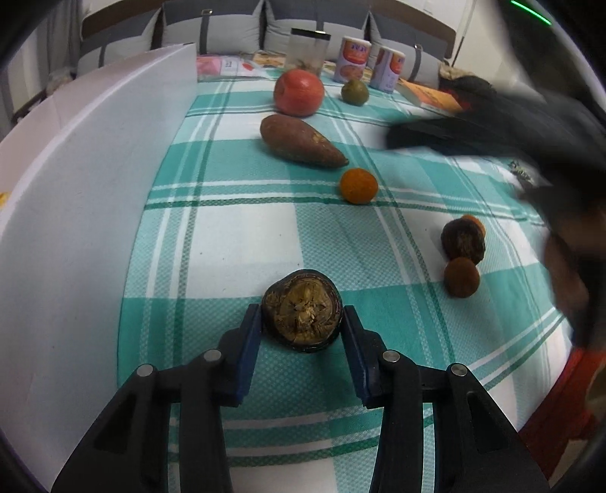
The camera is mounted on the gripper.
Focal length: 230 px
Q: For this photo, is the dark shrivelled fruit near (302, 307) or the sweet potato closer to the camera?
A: the dark shrivelled fruit
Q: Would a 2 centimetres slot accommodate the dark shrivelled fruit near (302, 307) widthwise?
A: no
